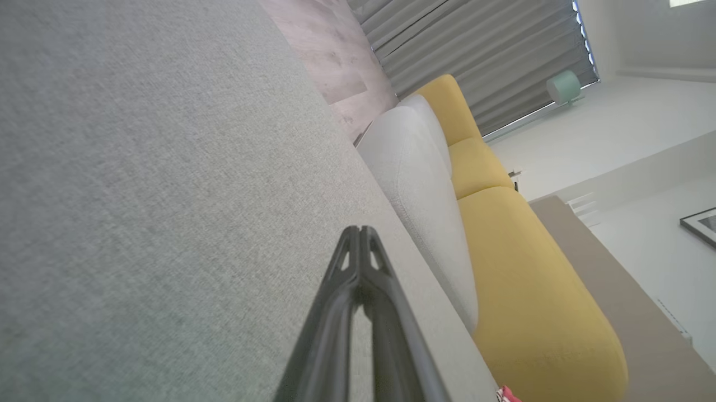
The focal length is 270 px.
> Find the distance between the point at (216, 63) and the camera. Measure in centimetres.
Roughly 20.7 cm.
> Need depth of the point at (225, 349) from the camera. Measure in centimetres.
Roughly 12.5 cm.
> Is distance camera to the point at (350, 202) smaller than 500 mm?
Yes.
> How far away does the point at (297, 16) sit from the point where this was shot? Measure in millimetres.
Roughly 1518 mm.
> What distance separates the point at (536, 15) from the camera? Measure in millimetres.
Roughly 2807 mm.
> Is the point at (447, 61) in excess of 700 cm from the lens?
No.
